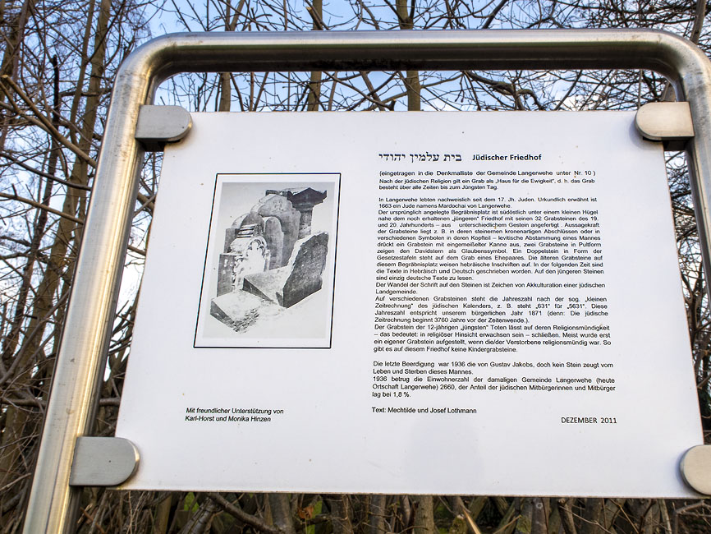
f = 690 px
**Question:** Estimate the physical length of the information sign @ (412, 309) from the picture. Use metres.
**Answer:** 0.566 meters end to end.

**Question:** How far does the camera sit from the information sign @ (412, 309), in metres?
**Answer:** Roughly 0.712 meters.

